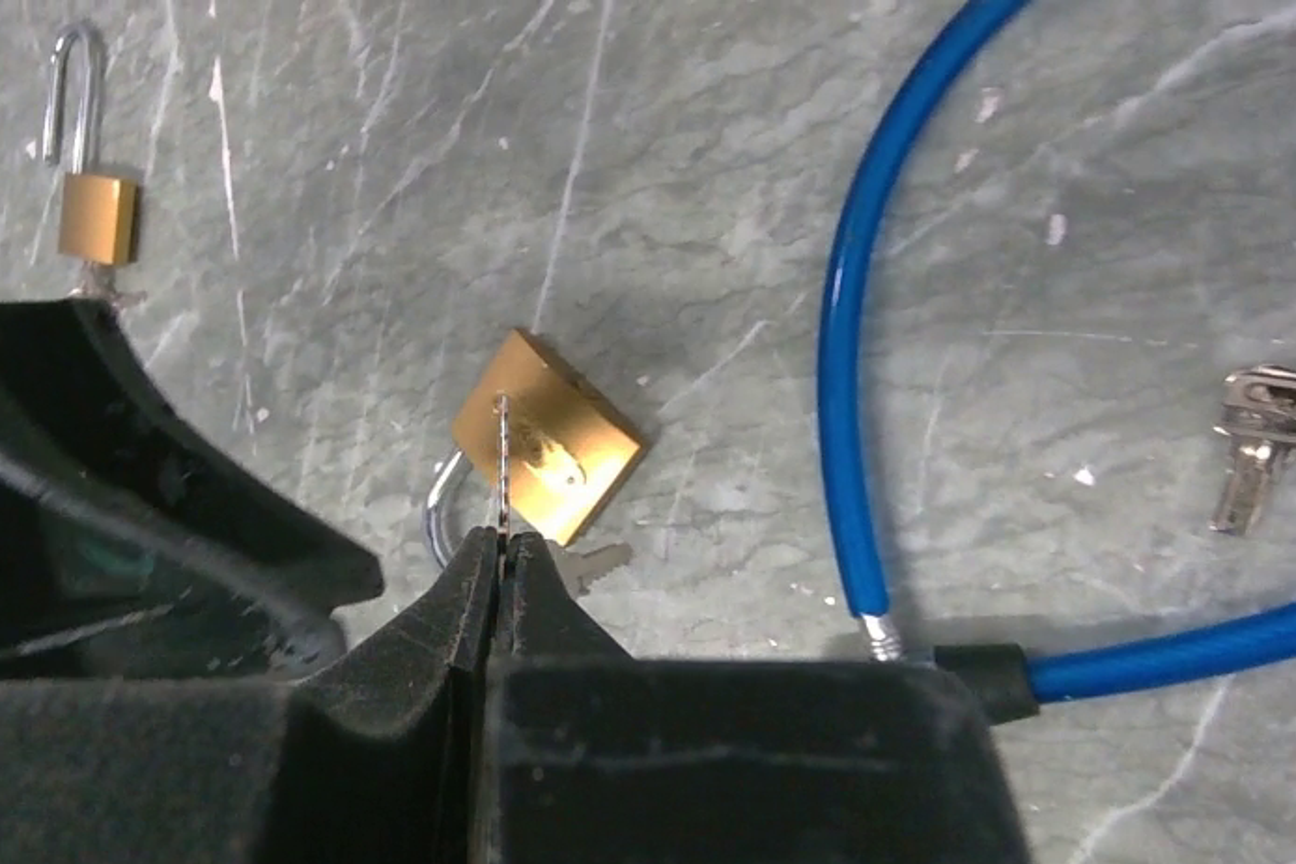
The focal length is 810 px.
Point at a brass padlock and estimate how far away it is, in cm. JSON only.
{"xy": [566, 450], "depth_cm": 28.6}
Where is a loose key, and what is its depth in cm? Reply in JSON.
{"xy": [1252, 446], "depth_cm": 19.9}
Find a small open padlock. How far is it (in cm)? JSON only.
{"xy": [98, 209], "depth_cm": 43.0}
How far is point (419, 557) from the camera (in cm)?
34.7
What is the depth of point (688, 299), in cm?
27.6
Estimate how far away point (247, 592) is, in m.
0.18
